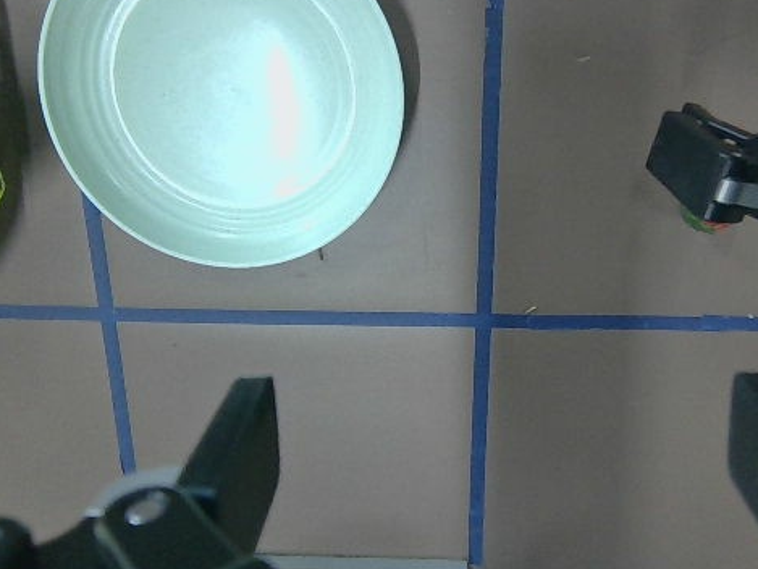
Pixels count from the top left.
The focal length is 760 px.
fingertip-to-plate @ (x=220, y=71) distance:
31.5 centimetres
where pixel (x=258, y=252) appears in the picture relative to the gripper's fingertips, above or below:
above
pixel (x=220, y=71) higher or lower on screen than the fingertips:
higher
